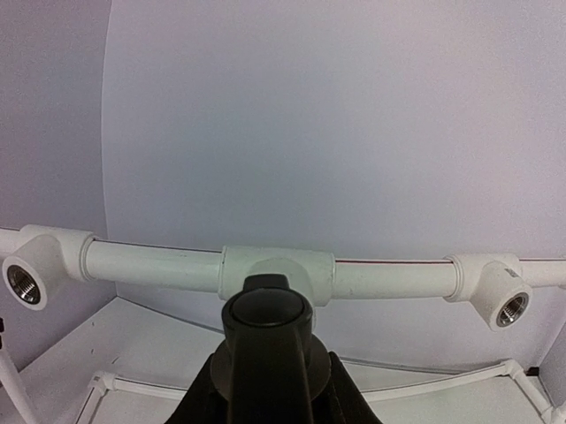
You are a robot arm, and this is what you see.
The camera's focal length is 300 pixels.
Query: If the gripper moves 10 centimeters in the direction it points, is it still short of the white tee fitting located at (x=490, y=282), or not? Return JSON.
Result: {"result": false}
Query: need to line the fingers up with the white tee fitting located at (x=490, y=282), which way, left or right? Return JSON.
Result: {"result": "right"}
